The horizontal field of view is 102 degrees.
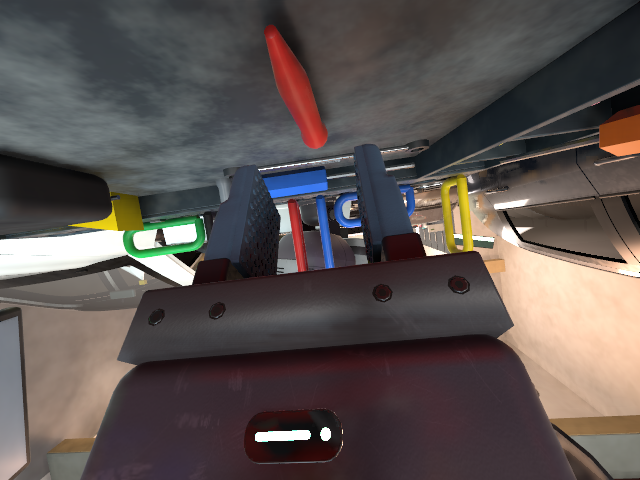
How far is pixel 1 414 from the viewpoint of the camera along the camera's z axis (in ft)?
0.93

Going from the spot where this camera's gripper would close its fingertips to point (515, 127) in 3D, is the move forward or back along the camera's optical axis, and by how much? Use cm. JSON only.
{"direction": "forward", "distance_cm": 4.2}

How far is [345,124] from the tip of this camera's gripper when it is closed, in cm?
8.8

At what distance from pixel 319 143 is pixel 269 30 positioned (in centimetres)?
9.4

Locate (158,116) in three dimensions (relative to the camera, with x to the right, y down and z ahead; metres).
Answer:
(-0.087, -0.066, 0.138)

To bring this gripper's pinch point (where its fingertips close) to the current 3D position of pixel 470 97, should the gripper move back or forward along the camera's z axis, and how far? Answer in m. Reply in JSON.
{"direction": "forward", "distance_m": 0.045}

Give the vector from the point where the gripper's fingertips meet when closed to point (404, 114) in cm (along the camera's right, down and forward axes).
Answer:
(6.5, -6.5, 5.9)

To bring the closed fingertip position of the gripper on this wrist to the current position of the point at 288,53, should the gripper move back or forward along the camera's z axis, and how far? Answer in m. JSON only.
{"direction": "back", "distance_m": 0.041}

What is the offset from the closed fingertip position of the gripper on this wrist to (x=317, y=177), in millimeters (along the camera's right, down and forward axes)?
(1, -47, 176)

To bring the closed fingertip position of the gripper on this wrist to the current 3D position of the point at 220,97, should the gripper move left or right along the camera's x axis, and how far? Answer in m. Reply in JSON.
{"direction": "left", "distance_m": 0.046}

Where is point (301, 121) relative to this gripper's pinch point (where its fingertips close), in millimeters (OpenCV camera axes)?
(-6, -35, 6)

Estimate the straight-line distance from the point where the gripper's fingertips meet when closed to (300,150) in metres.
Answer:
0.12

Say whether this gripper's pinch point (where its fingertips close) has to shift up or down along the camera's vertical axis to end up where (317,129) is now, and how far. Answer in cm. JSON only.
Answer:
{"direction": "up", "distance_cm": 3.9}

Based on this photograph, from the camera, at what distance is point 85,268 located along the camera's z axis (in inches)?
49.65

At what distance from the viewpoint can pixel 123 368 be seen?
338.9cm

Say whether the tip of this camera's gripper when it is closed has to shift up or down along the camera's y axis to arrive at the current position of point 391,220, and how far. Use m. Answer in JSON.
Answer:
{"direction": "down", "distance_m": 0.020}

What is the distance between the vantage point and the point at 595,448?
188.9 centimetres

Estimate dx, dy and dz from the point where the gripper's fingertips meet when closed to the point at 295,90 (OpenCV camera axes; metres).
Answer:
(-0.006, -0.034, -0.025)
